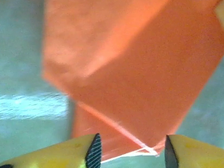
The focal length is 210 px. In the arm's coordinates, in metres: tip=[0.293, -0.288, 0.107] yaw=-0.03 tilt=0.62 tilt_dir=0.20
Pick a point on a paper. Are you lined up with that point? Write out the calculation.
Paper: at (136, 44)
Where the gripper would land if lowered straight down: (66, 67)
Error right in the image ≈ 0.066 m
Error up in the image ≈ 0.009 m
Image right, in the arm's axes = (cos(yaw), sin(yaw)) = (cos(-0.03), sin(-0.03)) = (1.000, -0.030)
Image up, in the arm's axes = (-sin(yaw), cos(yaw)) = (0.030, 1.000)
Move = error right · image right + error up · image up = 0.066 · (1.000, -0.030) + 0.009 · (0.030, 1.000) = (0.066, 0.007) m
Target = tip + move = (0.293, -0.288) + (0.066, 0.007) = (0.359, -0.281) m
Length of the move = √(0.066² + 0.007²) = 0.066 m
Lined up (within 0.02 m)? 0.066 ≥ 0.02, so no
